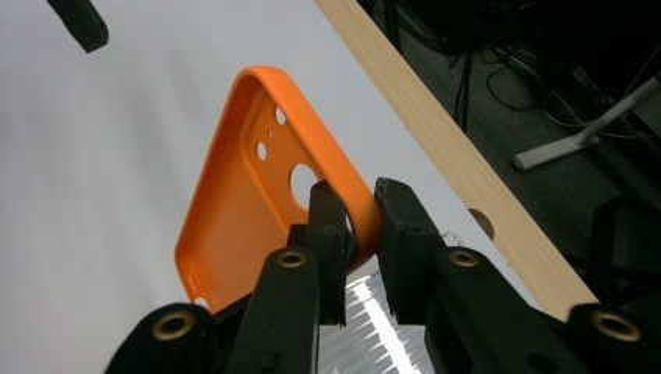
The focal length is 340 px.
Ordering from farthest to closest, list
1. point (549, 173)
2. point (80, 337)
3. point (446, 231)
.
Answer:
1. point (549, 173)
2. point (446, 231)
3. point (80, 337)

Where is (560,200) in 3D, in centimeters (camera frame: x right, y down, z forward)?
(89.9, 5.4, 131.1)

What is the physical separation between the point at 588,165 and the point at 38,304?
178.4cm

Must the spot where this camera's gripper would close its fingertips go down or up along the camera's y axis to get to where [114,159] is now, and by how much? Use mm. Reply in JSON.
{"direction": "up", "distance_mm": 33}

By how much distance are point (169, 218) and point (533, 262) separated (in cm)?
40.5

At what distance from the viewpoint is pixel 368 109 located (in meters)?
0.439

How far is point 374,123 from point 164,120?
0.806ft

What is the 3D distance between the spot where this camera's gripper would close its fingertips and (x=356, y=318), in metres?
0.224

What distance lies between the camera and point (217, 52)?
437 millimetres

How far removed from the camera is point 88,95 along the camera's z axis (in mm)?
367

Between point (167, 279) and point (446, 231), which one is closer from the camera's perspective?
point (167, 279)

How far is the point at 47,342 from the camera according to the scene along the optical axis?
9.94 inches

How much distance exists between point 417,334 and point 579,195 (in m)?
1.385

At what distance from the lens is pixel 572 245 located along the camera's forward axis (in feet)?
3.986

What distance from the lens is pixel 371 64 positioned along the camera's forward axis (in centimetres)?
51.5

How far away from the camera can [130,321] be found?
0.883 ft

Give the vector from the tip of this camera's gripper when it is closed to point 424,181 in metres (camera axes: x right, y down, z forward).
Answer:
(0.103, -0.012, 0.286)

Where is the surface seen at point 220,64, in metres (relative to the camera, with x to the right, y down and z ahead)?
(-0.138, -0.155, 0.428)

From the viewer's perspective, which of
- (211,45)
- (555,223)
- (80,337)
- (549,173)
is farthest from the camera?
(549,173)

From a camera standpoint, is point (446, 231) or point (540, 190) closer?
point (446, 231)

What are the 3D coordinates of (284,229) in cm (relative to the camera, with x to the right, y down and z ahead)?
(-1.8, 1.7, 13.3)

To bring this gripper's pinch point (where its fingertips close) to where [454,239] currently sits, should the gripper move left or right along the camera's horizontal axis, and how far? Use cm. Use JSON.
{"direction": "right", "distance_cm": 12.6}

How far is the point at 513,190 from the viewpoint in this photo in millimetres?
1290

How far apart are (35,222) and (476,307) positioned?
367mm

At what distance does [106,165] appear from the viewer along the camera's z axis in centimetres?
33.1

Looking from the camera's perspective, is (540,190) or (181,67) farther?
(540,190)

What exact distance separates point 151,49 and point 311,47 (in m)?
0.205
